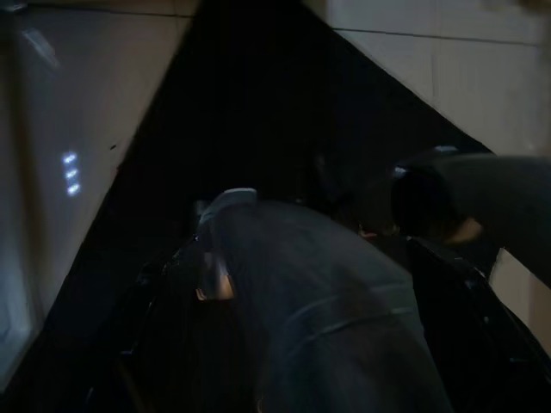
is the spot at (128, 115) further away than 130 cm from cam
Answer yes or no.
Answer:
no
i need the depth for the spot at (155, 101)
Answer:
Estimated at 55.7 cm.
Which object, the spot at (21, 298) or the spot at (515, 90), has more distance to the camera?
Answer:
The spot at (515, 90), by depth.
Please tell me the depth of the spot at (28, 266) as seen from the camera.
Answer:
It's about 48.9 cm away.
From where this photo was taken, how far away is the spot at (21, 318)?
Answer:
Somewhere near 49.2 cm.
